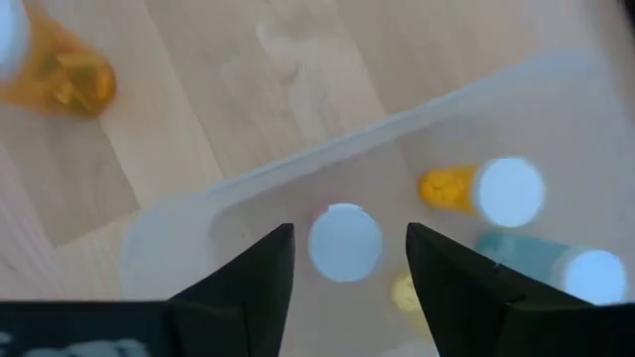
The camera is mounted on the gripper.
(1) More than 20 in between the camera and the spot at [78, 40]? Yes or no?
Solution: No.
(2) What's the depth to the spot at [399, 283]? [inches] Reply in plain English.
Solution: That's 6.7 in.
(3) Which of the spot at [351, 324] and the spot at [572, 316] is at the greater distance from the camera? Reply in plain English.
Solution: The spot at [351, 324] is the farther one.
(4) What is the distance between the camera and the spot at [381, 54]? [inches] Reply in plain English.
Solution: Roughly 7.0 in from the viewpoint.
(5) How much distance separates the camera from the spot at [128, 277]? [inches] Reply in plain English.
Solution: Somewhere near 6.5 in.
